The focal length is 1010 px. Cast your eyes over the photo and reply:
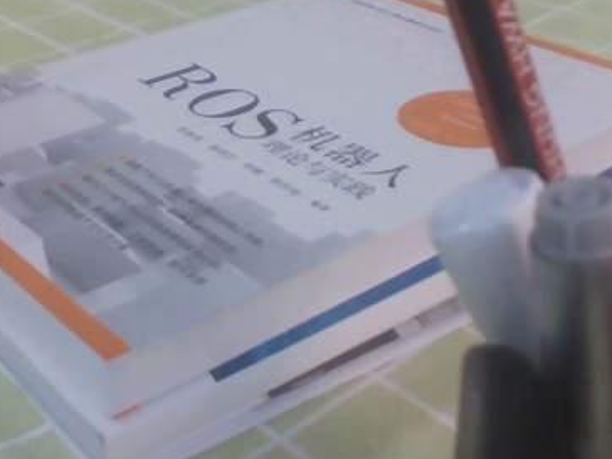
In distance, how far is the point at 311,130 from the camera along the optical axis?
0.368 m

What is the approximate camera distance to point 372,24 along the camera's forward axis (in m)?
0.462

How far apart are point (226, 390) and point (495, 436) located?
0.631ft

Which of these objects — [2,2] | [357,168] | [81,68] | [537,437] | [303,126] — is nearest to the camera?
[537,437]

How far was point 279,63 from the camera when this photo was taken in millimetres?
422

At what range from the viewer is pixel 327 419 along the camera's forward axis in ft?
0.957

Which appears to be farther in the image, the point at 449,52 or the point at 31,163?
the point at 449,52

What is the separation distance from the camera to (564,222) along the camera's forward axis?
0.101m

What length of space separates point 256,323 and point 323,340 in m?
0.026

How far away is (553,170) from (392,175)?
0.221m

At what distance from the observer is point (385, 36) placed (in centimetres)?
44.9

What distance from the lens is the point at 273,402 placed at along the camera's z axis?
29.2cm

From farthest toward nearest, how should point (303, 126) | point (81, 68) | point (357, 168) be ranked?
point (81, 68)
point (303, 126)
point (357, 168)

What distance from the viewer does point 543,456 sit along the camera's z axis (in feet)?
0.288

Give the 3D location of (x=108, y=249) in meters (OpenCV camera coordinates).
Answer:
(-0.059, 0.006, 0.299)

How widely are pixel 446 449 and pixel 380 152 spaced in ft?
0.373

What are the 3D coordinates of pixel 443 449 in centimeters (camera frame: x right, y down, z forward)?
(3.8, 6.1, 28.2)

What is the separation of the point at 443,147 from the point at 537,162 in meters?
0.242

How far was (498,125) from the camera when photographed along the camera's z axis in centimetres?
11.6

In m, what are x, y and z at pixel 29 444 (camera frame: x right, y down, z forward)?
(-0.077, 0.060, 0.279)

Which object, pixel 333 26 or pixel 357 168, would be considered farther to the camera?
pixel 333 26

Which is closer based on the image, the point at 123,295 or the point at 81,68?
the point at 123,295

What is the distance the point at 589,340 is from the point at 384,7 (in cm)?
39.3
